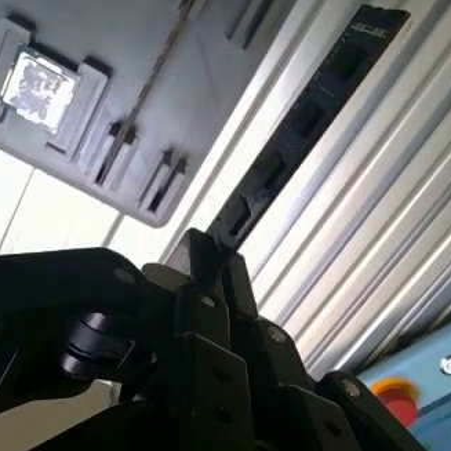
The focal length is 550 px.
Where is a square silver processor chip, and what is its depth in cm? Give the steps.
Position in the image: (39, 88)
Edges: (10, 75), (68, 104)
Apparent size = √((68 - 10)² + (104 - 75)²) = 65 px
Real size ≈ 3.5 cm
Depth = focal length × real size / apparent size = 550 × 3.5 / 65 = 29.6 cm
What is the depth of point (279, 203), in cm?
35.9
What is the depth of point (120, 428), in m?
0.082
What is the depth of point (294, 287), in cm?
38.7
